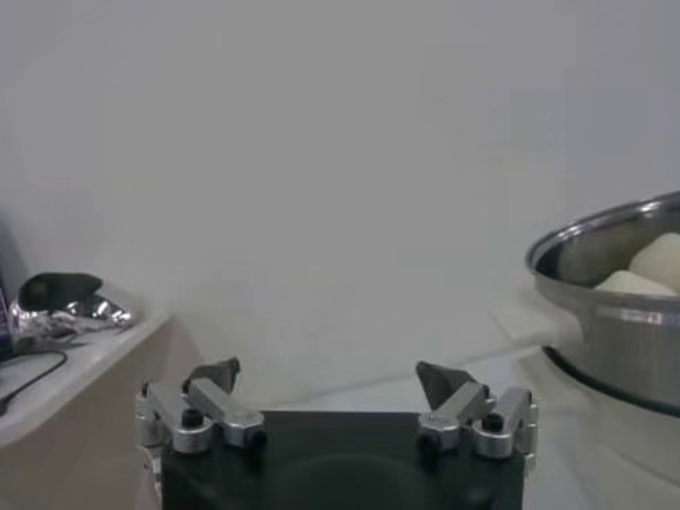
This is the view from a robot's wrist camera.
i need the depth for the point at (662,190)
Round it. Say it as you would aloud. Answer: Sixty-five centimetres
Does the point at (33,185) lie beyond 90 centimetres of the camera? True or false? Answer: False
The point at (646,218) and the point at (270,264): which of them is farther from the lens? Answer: The point at (270,264)
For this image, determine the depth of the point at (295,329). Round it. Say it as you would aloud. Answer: Seventy-two centimetres
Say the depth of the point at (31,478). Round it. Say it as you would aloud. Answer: Eighty centimetres
